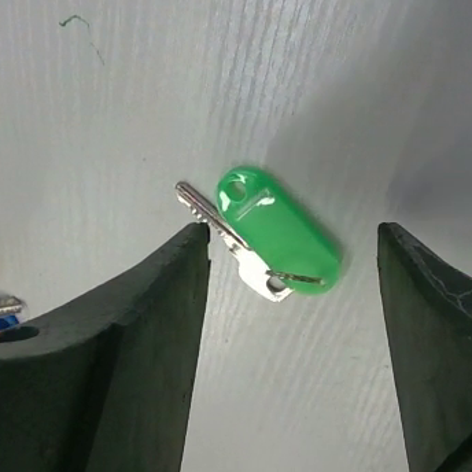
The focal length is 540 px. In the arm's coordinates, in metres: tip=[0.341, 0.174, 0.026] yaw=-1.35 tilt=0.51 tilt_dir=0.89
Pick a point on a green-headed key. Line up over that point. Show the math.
Green-headed key: pixel (255, 205)
Going straight down, the gripper lands at: (312, 202)
Offset right in the picture ≈ -0.017 m
Offset up in the picture ≈ -0.003 m
Picture right, in the arm's axes = (cos(yaw), sin(yaw)) = (cos(-1.35), sin(-1.35)) = (0.219, -0.976)
Picture up, in the arm's axes = (-sin(yaw), cos(yaw)) = (0.976, 0.219)
Move = offset right × picture right + offset up × picture up = -0.017 × (0.219, -0.976) + (-0.003) × (0.976, 0.219) = (-0.007, 0.016) m
New position = tip + move = (0.341, 0.174) + (-0.007, 0.016) = (0.334, 0.190) m
Length of the move = √((-0.007)² + 0.016²) = 0.017 m
Lined up before moving (within 0.02 m)? 0.017 < 0.02, so yes
